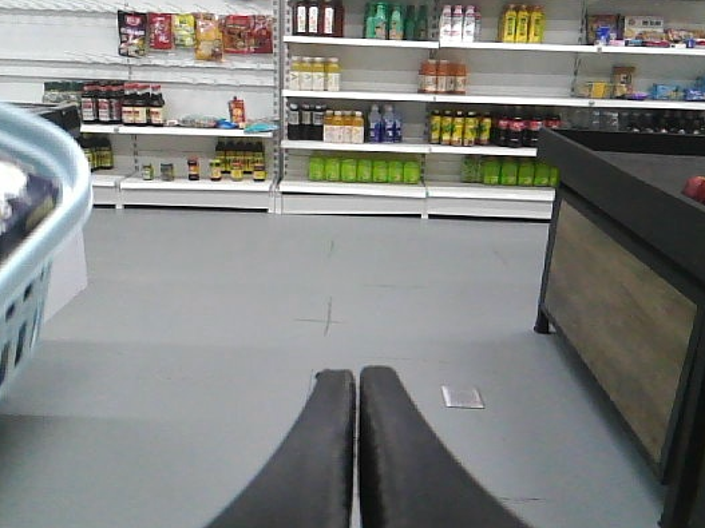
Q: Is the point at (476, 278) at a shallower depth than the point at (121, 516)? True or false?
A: False
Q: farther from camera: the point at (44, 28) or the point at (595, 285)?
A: point at (44, 28)
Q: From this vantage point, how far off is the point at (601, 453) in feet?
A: 5.9
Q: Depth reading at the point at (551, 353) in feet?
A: 7.7
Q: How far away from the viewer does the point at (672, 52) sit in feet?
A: 12.4
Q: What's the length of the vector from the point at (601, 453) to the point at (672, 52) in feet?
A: 9.4
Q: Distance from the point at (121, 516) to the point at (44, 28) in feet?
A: 11.5
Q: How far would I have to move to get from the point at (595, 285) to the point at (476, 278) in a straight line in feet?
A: 3.7
